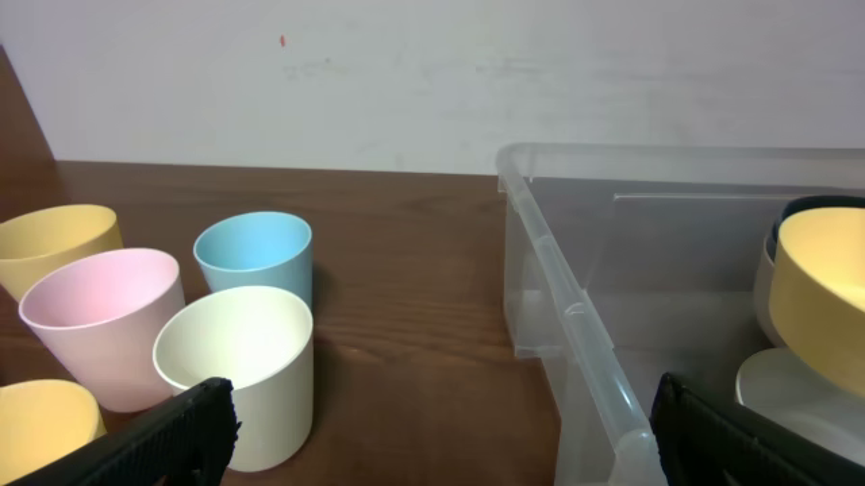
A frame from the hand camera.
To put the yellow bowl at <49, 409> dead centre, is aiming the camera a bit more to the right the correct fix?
no
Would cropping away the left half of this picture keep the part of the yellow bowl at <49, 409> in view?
no
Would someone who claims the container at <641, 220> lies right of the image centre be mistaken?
no
